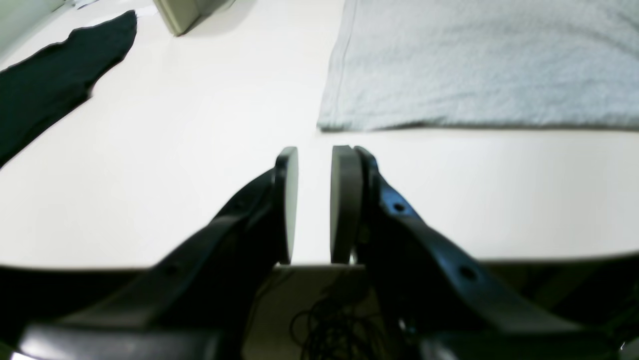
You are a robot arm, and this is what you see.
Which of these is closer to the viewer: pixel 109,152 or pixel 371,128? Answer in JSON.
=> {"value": "pixel 371,128"}
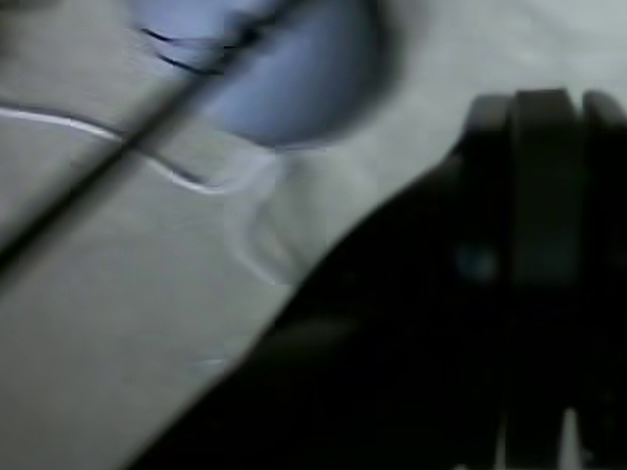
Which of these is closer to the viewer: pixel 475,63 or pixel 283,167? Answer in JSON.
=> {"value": "pixel 475,63"}
